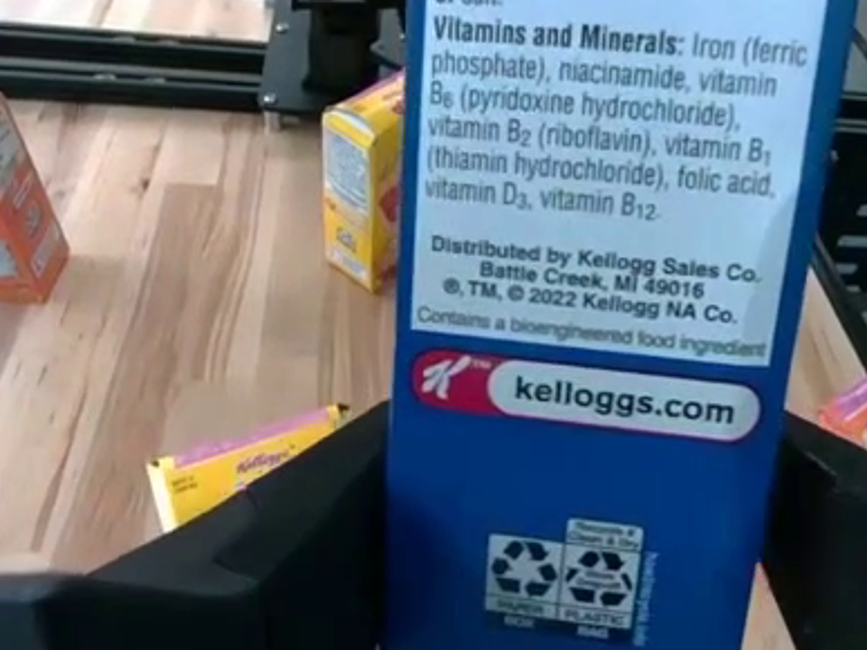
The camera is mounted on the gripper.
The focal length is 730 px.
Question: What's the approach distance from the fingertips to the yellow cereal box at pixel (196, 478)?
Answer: 11.5 cm

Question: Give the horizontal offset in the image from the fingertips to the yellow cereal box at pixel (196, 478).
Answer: Left by 12.0 cm

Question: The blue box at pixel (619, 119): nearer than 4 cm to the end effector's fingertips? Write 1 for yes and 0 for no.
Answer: 0

